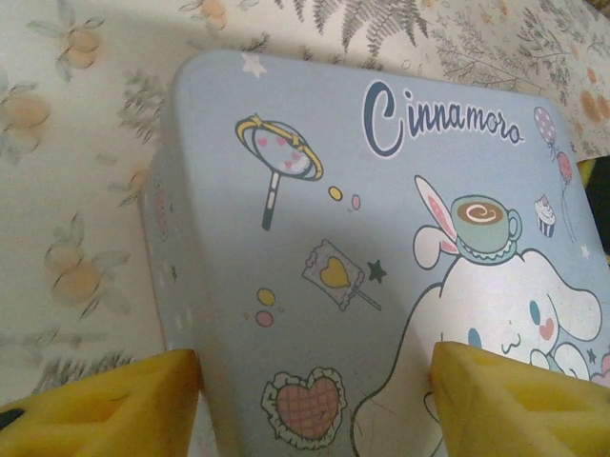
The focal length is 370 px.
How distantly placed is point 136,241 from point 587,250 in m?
0.18

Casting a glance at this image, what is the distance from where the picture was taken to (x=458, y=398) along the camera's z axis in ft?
0.25

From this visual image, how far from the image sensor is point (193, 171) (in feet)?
0.26

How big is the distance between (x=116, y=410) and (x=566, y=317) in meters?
0.14

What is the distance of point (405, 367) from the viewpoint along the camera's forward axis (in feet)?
0.30

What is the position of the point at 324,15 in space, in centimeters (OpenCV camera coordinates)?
(0.9, -12.3, 21.2)

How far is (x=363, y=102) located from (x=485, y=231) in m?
0.06

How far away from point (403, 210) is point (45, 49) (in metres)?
0.14

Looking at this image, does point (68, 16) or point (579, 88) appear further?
point (579, 88)

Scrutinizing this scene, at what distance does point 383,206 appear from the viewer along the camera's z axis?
10.0cm

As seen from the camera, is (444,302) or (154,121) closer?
(444,302)

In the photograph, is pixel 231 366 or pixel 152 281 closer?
pixel 231 366

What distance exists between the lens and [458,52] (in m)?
0.28

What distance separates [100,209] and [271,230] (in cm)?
8.0

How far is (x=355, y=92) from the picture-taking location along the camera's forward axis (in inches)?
4.11

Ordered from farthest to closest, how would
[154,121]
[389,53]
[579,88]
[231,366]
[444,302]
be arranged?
[579,88] > [389,53] > [154,121] > [444,302] > [231,366]

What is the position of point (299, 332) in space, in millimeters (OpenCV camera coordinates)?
(-2, 22, 80)

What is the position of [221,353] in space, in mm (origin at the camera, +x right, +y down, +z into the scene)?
(-17, 25, 73)

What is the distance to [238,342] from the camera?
0.07m

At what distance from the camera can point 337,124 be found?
99 millimetres

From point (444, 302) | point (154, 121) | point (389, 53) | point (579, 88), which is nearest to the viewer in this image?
point (444, 302)

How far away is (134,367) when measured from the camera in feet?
0.25

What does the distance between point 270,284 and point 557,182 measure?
13.5 centimetres
